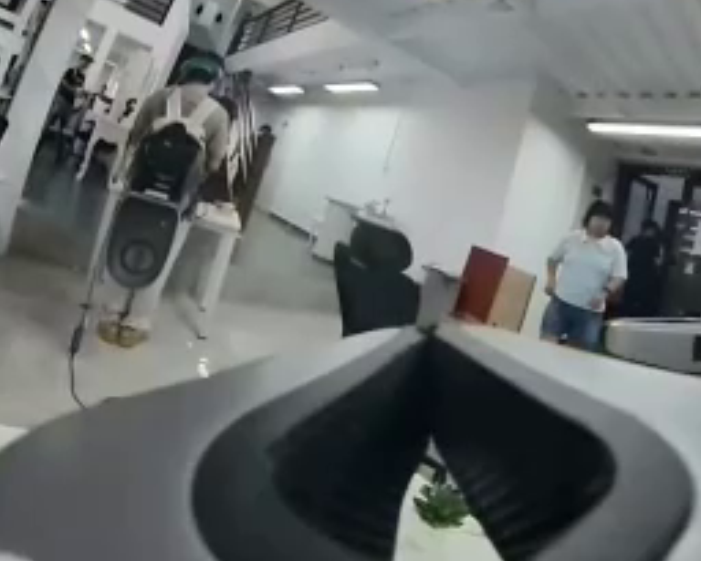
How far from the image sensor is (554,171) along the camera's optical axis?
3937 mm

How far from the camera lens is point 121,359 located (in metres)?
2.162

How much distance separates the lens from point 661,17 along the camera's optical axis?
187.2 centimetres

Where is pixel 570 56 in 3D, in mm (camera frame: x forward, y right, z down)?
(2875, 1931, -1856)

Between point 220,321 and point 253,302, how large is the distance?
2.323 feet

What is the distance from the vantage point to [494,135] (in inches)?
148.53

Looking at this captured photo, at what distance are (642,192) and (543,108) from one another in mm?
2097

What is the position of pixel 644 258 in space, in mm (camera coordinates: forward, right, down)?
(4495, 3628, -44)

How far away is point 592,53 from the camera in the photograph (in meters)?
2.691

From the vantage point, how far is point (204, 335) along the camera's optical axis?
2767mm

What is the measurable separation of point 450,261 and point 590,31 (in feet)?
8.373

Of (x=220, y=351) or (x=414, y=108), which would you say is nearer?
(x=220, y=351)

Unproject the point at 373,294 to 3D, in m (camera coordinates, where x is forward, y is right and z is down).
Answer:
(1.597, 0.086, 0.053)

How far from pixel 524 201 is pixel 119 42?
765.5 centimetres

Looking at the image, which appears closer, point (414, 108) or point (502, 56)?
point (502, 56)

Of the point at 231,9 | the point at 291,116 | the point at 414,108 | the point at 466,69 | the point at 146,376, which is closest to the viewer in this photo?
the point at 146,376

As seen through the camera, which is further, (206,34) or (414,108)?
(206,34)

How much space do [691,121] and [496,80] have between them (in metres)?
1.967

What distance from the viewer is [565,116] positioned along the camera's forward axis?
3782 mm

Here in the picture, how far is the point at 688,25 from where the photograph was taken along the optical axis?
182.7cm

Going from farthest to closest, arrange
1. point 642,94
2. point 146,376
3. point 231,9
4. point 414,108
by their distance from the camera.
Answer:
point 231,9
point 414,108
point 642,94
point 146,376

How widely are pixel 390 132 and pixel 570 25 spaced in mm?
2686

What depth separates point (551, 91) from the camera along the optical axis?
357.3 cm
